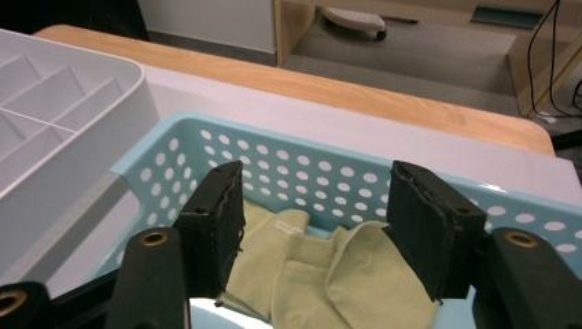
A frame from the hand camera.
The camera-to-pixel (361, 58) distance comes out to 156.6cm.
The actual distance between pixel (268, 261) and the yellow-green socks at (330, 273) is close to 4.3cm.
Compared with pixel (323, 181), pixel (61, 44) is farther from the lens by 8.5cm.
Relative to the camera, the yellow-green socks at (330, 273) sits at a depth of 19.3cm.
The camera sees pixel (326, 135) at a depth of 32.2cm.
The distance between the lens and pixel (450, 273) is 7.1cm.
